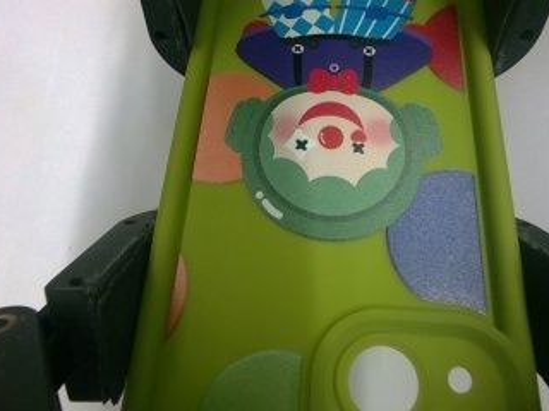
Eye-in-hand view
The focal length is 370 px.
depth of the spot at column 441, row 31 8.4 cm.
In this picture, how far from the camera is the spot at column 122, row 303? 6.5 cm.
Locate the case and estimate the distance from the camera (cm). column 335, row 213, 7.2 cm
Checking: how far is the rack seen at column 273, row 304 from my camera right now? No rack in this image.
